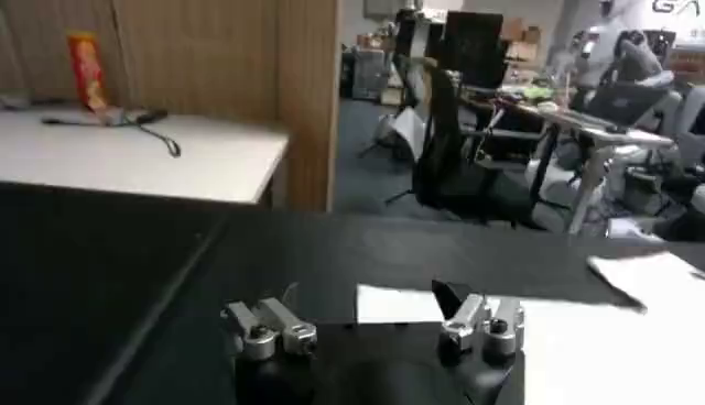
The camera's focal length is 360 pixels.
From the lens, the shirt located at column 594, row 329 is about 0.419 m away.
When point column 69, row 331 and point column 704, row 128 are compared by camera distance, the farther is point column 704, row 128.
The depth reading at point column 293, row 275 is 0.459 m.
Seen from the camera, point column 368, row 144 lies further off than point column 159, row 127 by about 3.036 m.
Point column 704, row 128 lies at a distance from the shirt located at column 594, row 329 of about 1.999 m.
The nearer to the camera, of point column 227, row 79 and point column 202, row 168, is point column 202, row 168.
